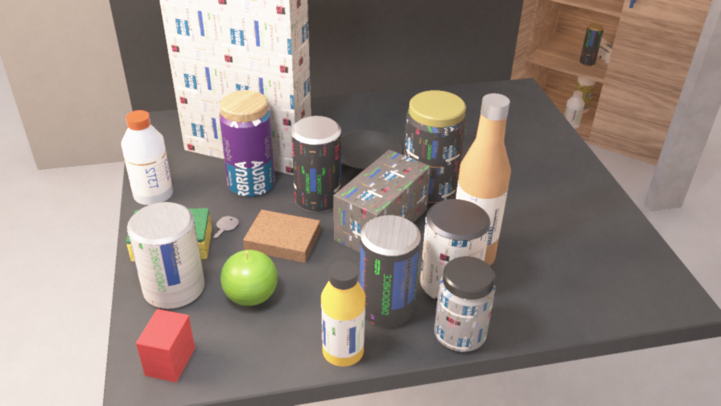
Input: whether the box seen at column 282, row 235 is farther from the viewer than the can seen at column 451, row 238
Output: Yes.
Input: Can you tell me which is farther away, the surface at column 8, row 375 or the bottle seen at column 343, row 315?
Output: The surface at column 8, row 375.
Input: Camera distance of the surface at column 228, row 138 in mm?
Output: 961mm.
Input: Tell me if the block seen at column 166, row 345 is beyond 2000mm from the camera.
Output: No.
